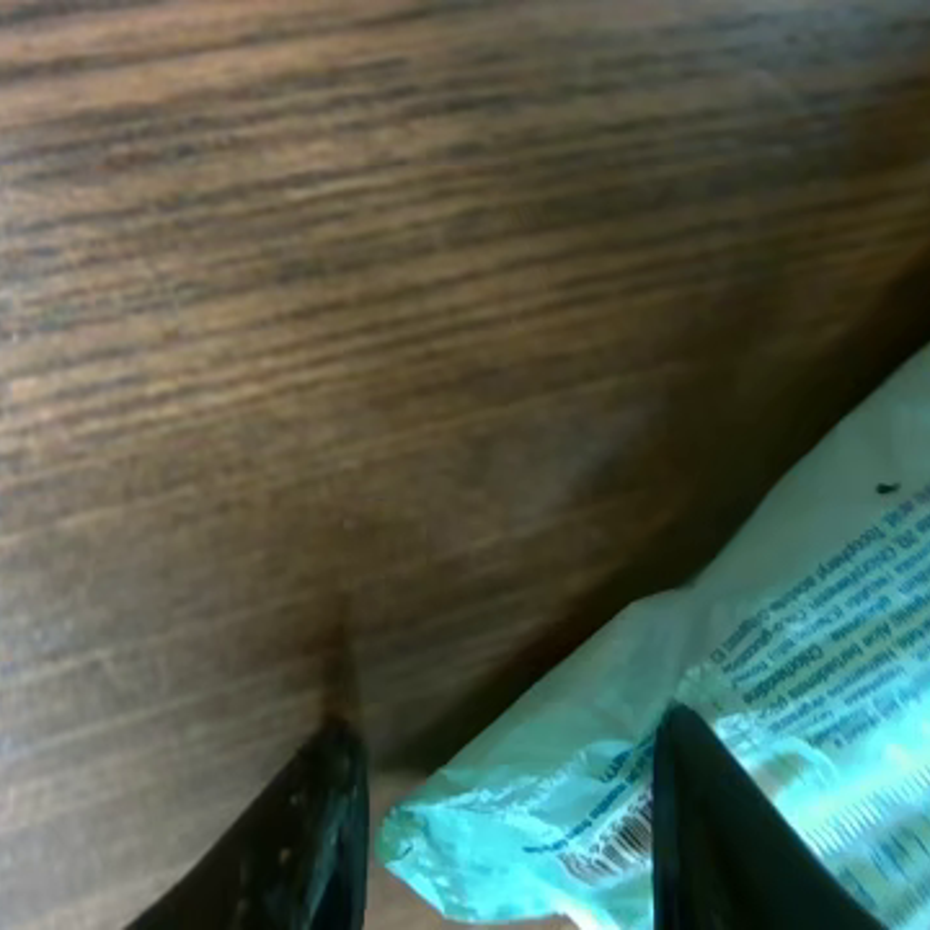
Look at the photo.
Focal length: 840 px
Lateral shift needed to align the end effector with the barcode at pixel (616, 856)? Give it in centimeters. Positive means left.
-1.3

